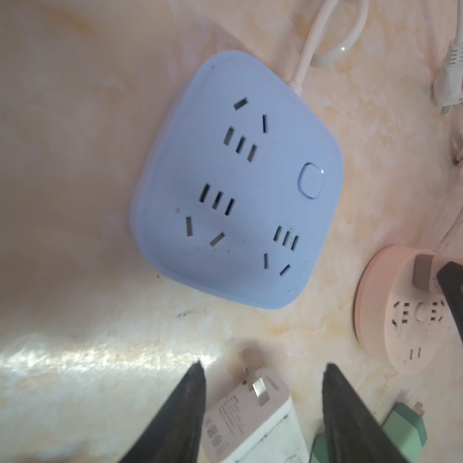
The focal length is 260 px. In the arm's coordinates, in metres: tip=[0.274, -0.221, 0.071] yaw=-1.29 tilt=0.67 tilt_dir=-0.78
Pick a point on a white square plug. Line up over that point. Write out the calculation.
White square plug: pixel (250, 416)
Going straight down, the gripper lands at: (201, 312)
Error right in the picture ≈ 0.018 m
Error up in the picture ≈ -0.054 m
Picture right, in the arm's axes = (cos(yaw), sin(yaw)) = (cos(-1.29), sin(-1.29)) = (0.277, -0.961)
Picture up, in the arm's axes = (-sin(yaw), cos(yaw)) = (0.961, 0.277)
Move = error right · picture right + error up · picture up = 0.018 · (0.277, -0.961) + (-0.054) · (0.961, 0.277) = (-0.047, -0.032) m
Target = tip + move = (0.274, -0.221) + (-0.047, -0.032) = (0.227, -0.253) m
Distance to move = √((-0.047)² + (-0.032)²) = 0.057 m
Lined up before the move (within 0.02 m)? 0.057 ≥ 0.02, so no
